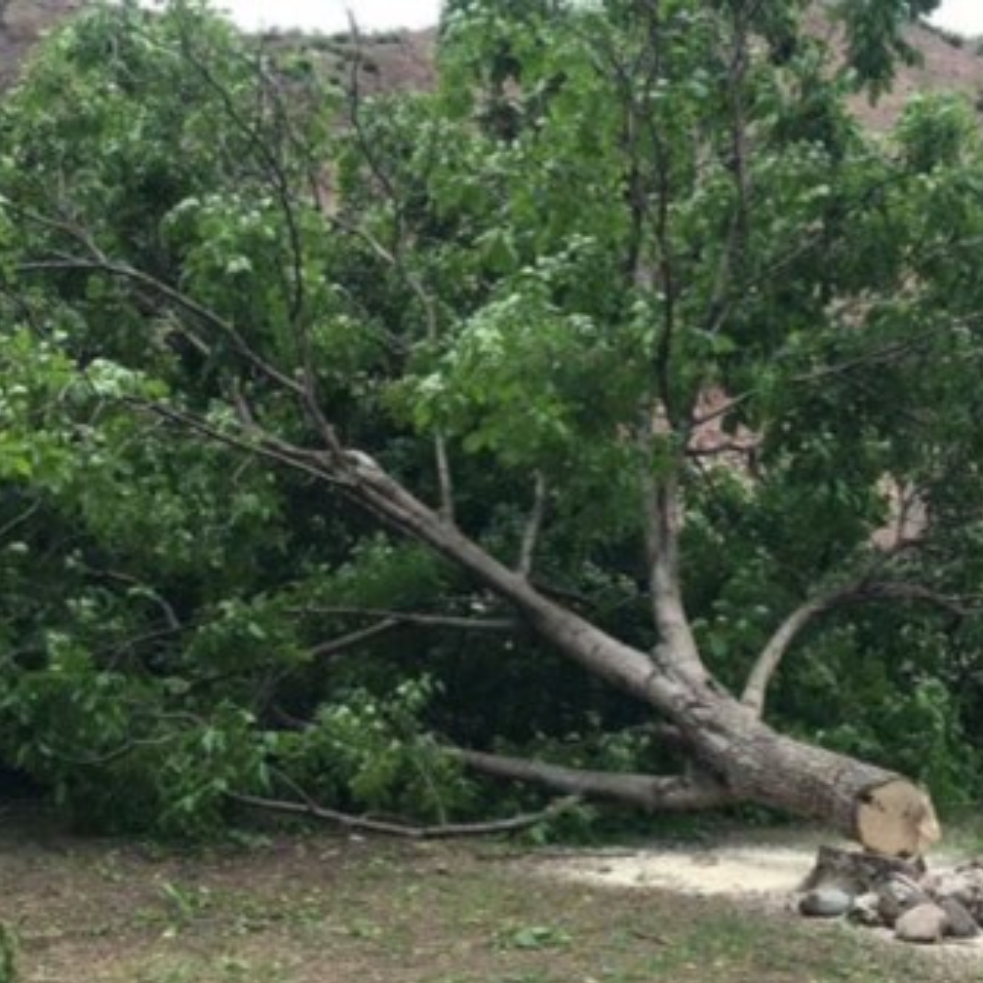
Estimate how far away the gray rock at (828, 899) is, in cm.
683.6
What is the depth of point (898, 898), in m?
6.697
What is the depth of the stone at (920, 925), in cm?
644.9
